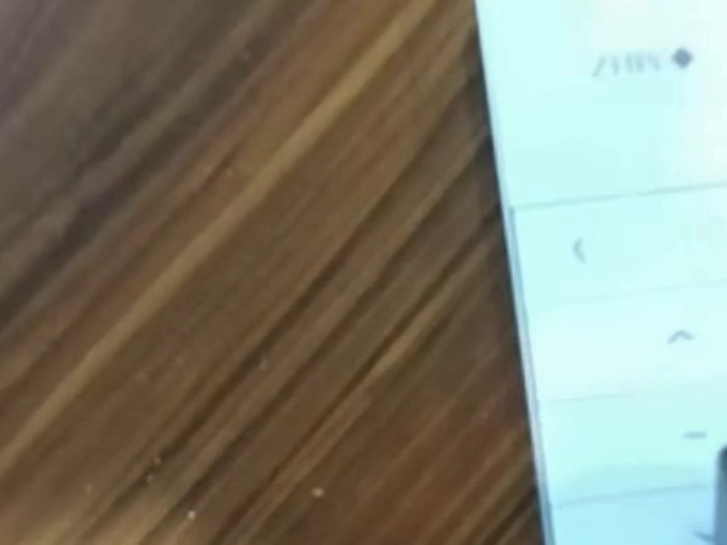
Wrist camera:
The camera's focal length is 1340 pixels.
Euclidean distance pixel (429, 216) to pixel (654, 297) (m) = 0.038
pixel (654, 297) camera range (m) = 0.183
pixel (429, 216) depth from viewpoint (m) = 0.203
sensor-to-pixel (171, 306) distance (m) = 0.203
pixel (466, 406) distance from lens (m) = 0.197
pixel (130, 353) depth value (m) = 0.202
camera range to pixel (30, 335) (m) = 0.204
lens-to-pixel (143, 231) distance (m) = 0.206
